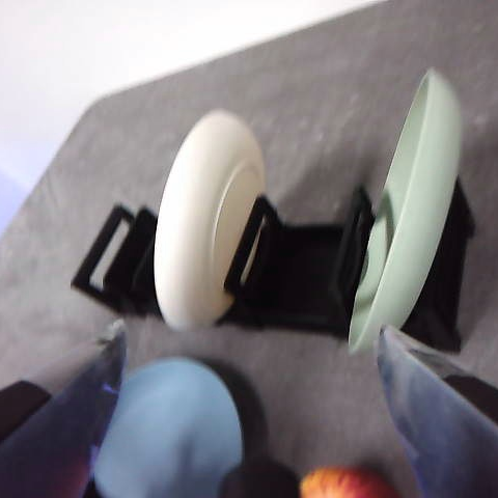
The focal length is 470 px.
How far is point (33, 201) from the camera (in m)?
0.936
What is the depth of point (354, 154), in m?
0.528
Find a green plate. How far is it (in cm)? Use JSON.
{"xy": [412, 209], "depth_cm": 23.6}
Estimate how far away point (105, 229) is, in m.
0.575
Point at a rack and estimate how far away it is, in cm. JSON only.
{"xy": [298, 276], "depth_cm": 46.7}
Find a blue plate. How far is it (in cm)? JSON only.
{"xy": [173, 441], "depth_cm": 43.2}
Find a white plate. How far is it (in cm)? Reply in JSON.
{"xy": [203, 223], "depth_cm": 34.6}
